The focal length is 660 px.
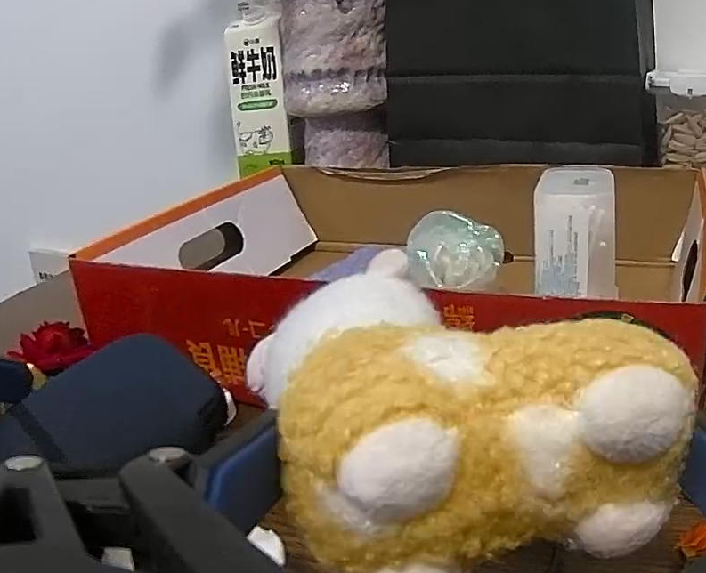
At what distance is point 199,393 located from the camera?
239 mm

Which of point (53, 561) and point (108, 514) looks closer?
point (53, 561)

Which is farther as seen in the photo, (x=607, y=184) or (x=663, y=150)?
(x=663, y=150)

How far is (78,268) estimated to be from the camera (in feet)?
1.143

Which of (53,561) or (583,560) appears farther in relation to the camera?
(583,560)

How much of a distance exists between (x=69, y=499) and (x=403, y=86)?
60.2cm

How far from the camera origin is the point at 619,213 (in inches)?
16.58

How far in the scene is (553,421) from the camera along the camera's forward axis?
0.113 meters

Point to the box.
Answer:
(576, 314)

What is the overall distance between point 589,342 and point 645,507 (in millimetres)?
35

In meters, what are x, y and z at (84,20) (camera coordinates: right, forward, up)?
(-0.495, 1.038, 0.454)

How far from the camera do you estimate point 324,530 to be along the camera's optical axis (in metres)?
0.116

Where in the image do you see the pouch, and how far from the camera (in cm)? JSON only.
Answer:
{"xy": [122, 402], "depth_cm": 22.3}

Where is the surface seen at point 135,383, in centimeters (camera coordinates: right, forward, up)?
(-8.0, 23.0, -3.5)

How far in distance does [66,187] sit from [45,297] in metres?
0.760

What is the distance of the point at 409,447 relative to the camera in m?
0.109

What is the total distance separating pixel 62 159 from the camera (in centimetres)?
118.8

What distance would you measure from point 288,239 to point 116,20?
0.712 meters

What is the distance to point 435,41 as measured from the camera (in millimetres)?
606
